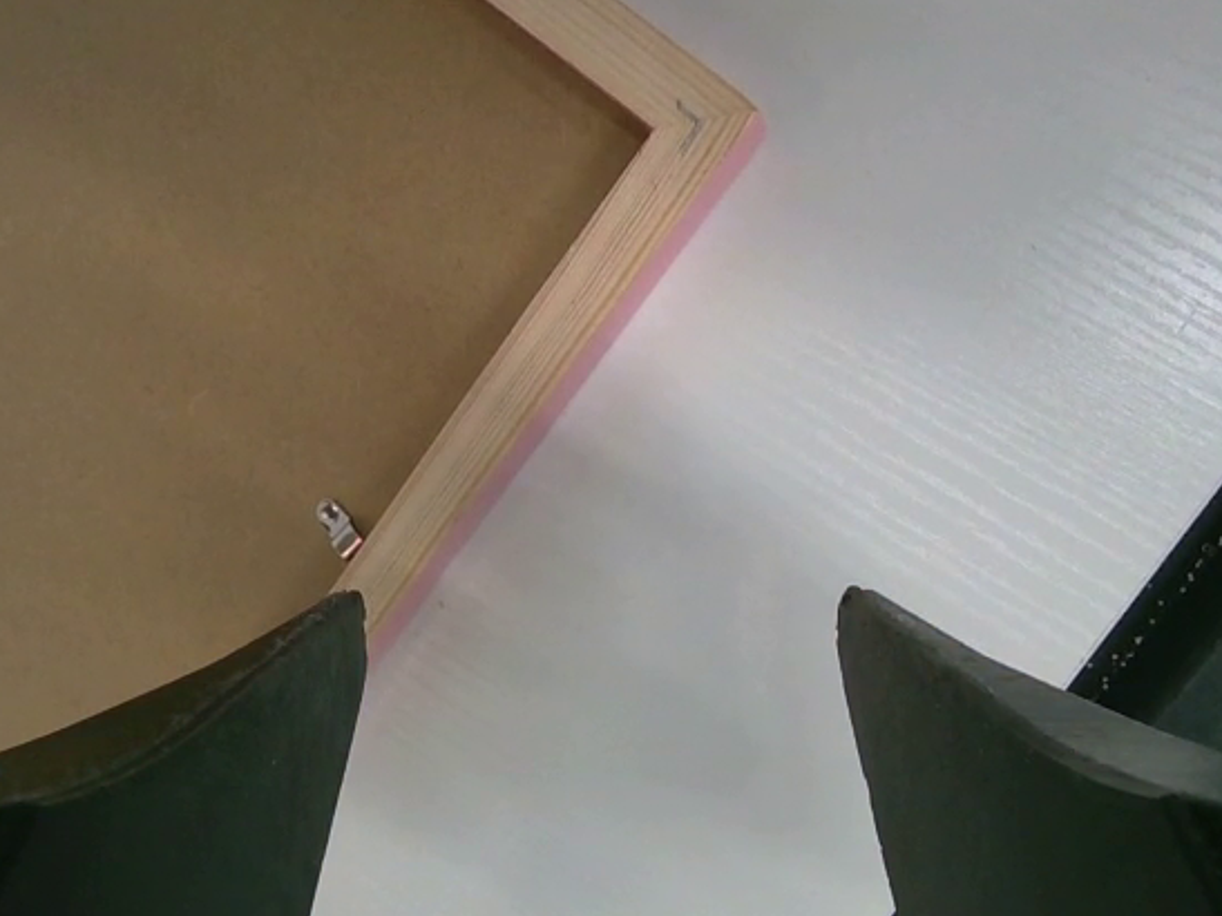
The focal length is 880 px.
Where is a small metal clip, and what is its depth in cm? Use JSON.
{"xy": [338, 519], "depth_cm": 22.3}
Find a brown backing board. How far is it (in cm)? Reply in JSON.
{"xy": [159, 260], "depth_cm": 22.5}
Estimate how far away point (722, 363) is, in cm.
19.8
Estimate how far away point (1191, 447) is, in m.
0.18
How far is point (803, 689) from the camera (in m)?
0.21
